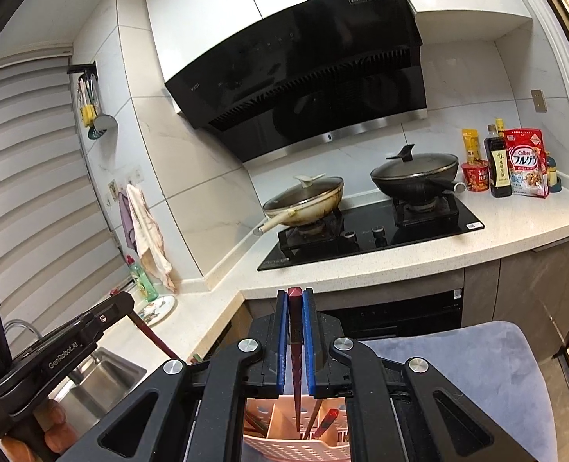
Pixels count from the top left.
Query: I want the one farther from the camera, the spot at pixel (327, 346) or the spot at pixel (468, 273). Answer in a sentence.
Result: Between the spot at pixel (327, 346) and the spot at pixel (468, 273), the one lying at greater depth is the spot at pixel (468, 273).
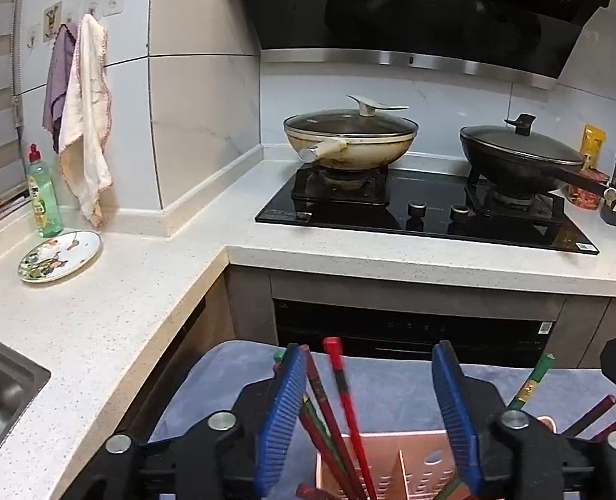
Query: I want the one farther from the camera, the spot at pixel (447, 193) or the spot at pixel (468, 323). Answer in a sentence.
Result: Between the spot at pixel (447, 193) and the spot at pixel (468, 323), the one lying at greater depth is the spot at pixel (447, 193).
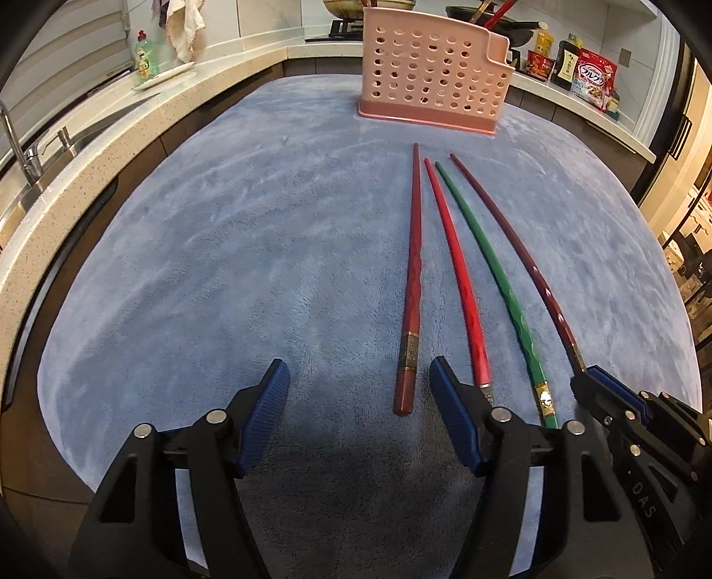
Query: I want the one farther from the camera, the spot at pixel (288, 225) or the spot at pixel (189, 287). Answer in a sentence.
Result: Between the spot at pixel (288, 225) and the spot at pixel (189, 287), the one lying at greater depth is the spot at pixel (288, 225).
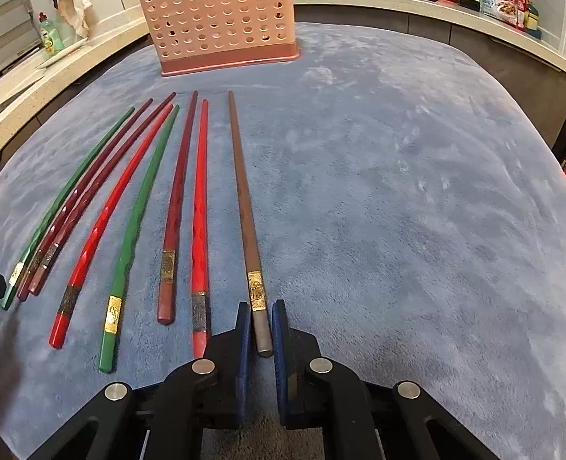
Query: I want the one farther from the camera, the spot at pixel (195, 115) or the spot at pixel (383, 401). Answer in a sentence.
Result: Between the spot at pixel (195, 115) and the spot at pixel (383, 401), the one lying at greater depth is the spot at pixel (195, 115).
